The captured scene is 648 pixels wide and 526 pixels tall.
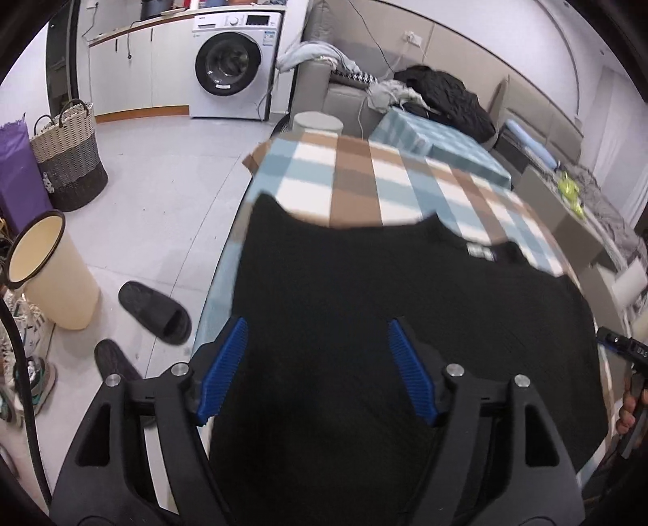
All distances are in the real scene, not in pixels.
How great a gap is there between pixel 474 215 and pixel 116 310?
3.365ft

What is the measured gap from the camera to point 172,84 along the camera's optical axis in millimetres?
1556

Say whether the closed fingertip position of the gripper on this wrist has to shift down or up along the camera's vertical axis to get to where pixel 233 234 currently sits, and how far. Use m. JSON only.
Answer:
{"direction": "up", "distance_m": 0.057}

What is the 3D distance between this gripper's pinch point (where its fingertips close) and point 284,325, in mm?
61

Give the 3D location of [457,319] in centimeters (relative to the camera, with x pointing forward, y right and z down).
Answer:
(21.6, 13.9, 6.4)

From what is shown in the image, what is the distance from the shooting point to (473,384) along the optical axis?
0.063m

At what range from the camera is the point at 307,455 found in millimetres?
123

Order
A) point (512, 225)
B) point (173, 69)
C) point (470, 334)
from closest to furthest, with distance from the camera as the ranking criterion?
point (470, 334), point (512, 225), point (173, 69)

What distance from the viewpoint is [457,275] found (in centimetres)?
26.0

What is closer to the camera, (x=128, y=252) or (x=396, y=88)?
(x=128, y=252)

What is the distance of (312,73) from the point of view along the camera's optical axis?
4.177ft

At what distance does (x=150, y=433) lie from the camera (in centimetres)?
41.4

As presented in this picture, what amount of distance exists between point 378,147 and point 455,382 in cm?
51.6

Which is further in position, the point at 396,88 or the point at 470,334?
the point at 396,88

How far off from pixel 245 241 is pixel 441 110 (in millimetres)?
1695

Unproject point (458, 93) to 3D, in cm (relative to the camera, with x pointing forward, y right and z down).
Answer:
(129.4, 100.6, -116.0)

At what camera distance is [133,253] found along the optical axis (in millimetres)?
782

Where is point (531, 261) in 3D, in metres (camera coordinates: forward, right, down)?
(0.348, 0.410, 0.011)

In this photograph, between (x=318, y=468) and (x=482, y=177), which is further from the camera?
(x=482, y=177)

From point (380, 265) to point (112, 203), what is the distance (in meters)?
1.334

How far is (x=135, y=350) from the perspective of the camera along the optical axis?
0.562 m

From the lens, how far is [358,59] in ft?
5.377

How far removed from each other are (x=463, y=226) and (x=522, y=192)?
0.945 m

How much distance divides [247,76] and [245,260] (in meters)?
1.845

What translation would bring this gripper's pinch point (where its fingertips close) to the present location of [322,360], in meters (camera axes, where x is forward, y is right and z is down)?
(0.041, 0.004, 0.042)

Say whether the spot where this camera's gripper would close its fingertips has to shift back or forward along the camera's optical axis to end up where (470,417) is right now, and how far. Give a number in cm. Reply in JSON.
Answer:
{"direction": "back", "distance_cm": 8.0}

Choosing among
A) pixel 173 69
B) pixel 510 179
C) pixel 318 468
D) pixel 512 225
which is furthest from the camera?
pixel 173 69
